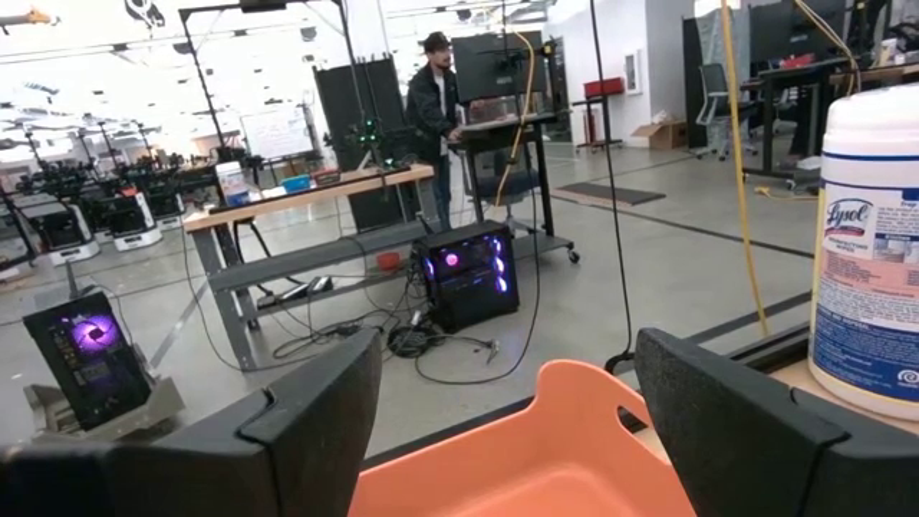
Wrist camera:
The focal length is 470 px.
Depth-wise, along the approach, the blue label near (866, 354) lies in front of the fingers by 141 millimeters.
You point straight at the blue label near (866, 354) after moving 228 millimeters right and 88 millimeters down.
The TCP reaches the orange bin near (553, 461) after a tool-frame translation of 52 millimeters right, 184 millimeters down and 159 millimeters forward.
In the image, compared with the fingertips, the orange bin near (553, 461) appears lower.
